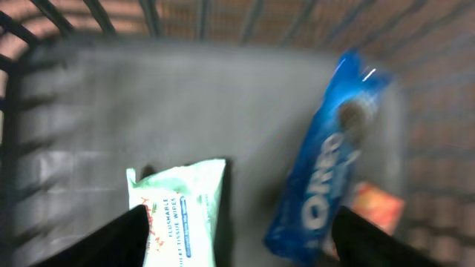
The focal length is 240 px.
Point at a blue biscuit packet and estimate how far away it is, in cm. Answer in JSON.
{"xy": [319, 177], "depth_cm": 21.4}
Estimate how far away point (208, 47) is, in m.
0.220
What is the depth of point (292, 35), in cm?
20.3
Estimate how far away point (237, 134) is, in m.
0.226
